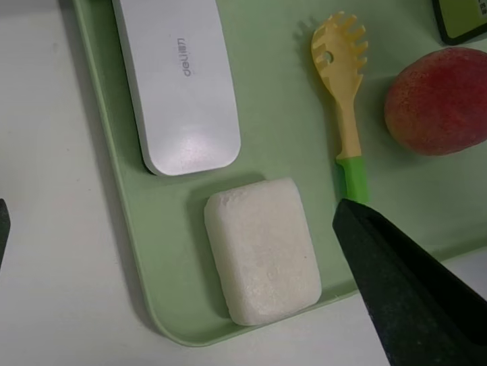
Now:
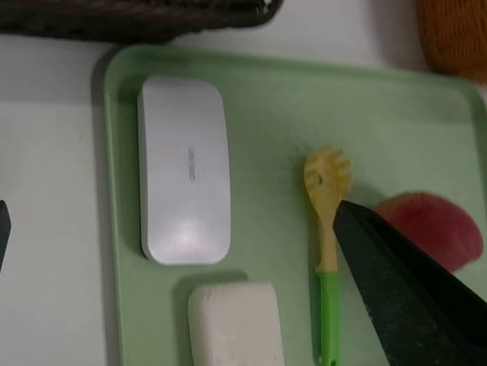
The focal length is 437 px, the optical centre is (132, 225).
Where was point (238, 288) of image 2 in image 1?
[256, 189]
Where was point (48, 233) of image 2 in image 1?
[39, 165]
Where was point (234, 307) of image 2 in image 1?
[254, 210]
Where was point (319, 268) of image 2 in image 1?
[340, 156]
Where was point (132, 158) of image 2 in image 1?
[117, 64]
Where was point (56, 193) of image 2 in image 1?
[40, 118]
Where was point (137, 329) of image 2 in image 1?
[154, 251]
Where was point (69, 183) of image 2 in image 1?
[52, 105]
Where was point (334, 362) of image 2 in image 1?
hidden
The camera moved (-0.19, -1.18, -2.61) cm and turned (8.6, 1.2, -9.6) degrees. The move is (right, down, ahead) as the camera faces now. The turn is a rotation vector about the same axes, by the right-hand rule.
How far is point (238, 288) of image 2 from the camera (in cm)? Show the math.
In image 1: (256, 189)
Lens distortion: small
Without the rotation = (256, 189) rotated by (-8.6, -1.2, 9.6) degrees = (245, 275)
Disparity in y = 275 - 288 = -13 px
Pixels from centre = 275 - 225 = 50 px
Depth = (focal length × move down - pixels from centre × move ahead) / disparity = (437 × (-1.18) - 50 × (-2.61)) / (-13) = (-515.66 - (-130.5)) / (-13) = -385.16 / (-13) = 29.6 cm
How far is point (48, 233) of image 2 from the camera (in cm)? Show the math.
In image 1: (39, 165)
Lens distortion: small
Without the rotation = (39, 165) rotated by (-8.6, -1.2, 9.6) degrees = (36, 215)
Disparity in y = 215 - 233 = -18 px
Pixels from centre = 215 - 225 = -10 px
Depth = (focal length × move down - pixels from centre × move ahead) / disparity = (437 × (-1.18) - (-10) × (-2.61)) / (-18) = (-515.66 - 26.1) / (-18) = -541.76 / (-18) = 30.1 cm
